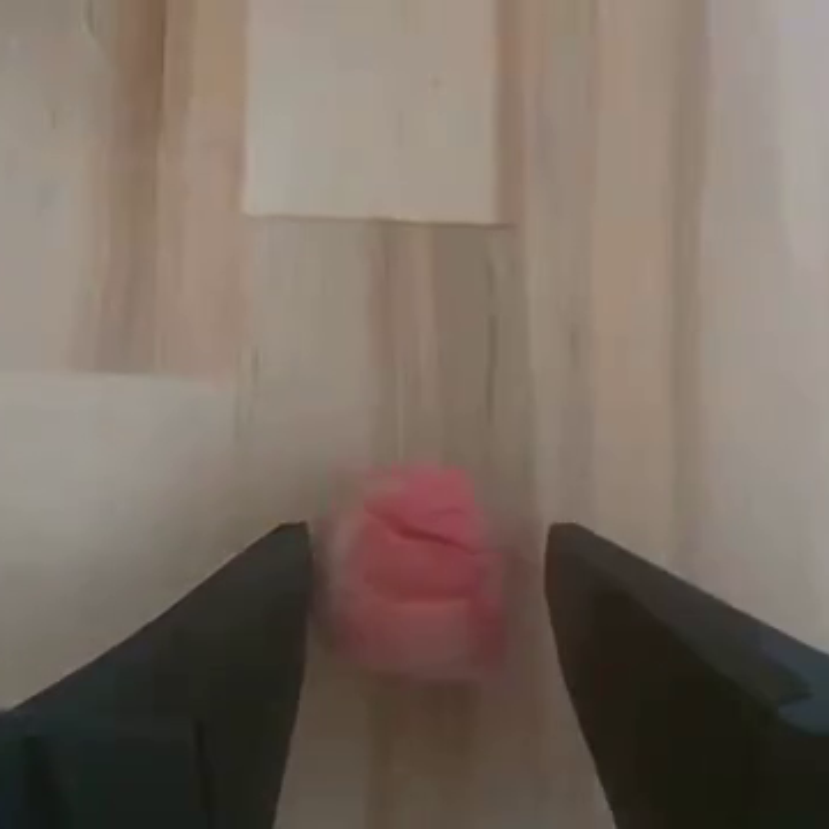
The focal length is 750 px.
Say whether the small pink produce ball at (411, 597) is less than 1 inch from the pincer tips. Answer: yes
